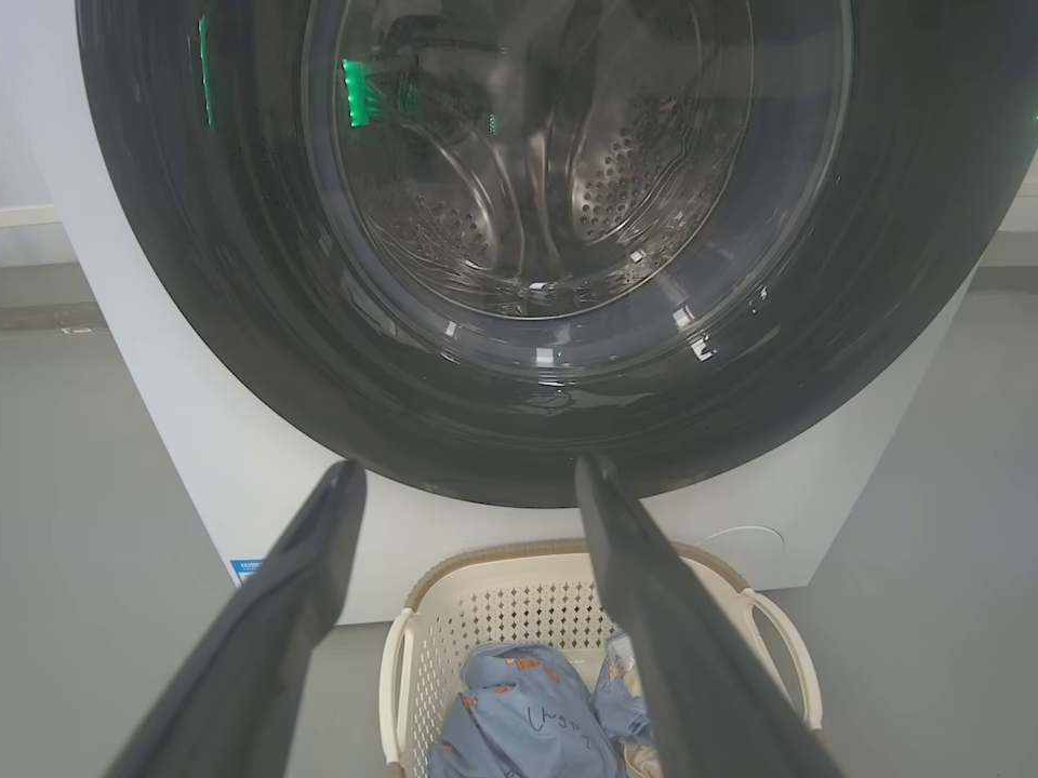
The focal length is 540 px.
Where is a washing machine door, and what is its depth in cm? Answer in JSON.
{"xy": [227, 345], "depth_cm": 31.9}
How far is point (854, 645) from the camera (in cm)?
51.4
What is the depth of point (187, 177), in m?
0.270
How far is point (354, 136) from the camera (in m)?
0.303
